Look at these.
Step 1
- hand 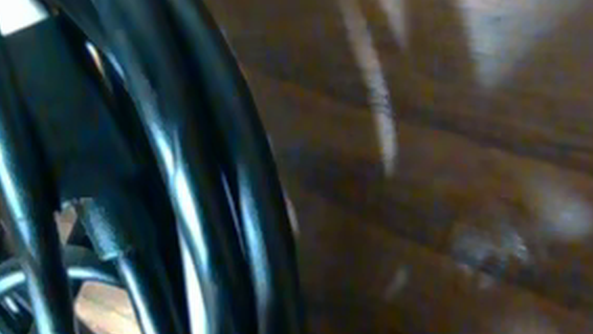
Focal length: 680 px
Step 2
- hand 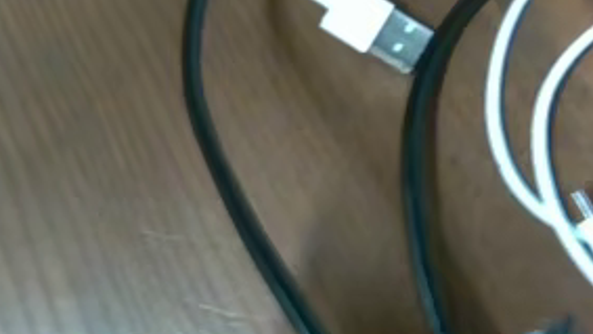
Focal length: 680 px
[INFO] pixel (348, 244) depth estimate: 167 mm.
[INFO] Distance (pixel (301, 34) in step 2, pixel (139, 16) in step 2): 47 mm.
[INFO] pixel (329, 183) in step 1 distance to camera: 81 mm.
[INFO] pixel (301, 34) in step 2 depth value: 183 mm.
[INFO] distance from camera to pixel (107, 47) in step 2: 190 mm.
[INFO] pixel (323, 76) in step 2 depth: 180 mm.
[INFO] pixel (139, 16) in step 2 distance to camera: 191 mm.
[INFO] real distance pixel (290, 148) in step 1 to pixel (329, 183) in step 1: 7 mm.
